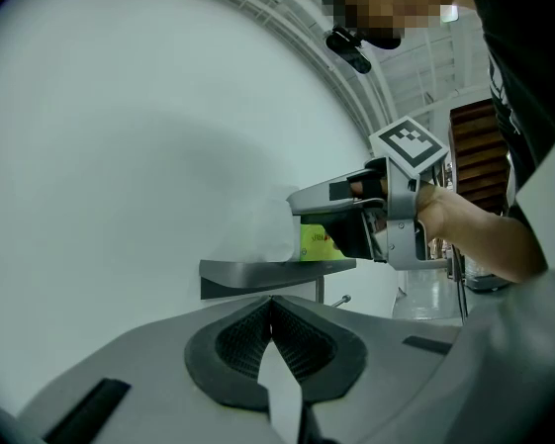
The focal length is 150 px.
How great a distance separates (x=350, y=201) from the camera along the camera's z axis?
0.142 metres

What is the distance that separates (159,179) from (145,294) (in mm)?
135

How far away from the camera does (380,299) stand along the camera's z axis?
84.9cm

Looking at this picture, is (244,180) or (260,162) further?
(260,162)

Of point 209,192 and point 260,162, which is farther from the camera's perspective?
point 260,162

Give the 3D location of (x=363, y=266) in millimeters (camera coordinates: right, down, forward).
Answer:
(398, 204, 625)

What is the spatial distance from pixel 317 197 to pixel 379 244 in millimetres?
85

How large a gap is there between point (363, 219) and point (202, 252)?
0.665 feet

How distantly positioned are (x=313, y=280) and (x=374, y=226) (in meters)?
0.211

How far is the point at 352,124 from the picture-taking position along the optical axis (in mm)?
1376

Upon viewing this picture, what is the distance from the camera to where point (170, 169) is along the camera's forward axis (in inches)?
6.27

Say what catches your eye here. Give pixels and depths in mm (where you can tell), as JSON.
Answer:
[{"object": "white strip", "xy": [285, 396]}, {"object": "shelf", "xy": [269, 273], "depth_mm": 126}]

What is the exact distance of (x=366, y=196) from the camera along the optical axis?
14.1 cm

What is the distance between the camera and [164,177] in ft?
0.503

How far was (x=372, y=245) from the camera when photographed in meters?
0.171

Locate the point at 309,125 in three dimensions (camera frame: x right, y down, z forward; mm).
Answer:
(118, -353, 486)

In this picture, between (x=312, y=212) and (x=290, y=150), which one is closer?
(x=312, y=212)

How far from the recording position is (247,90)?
0.291 m
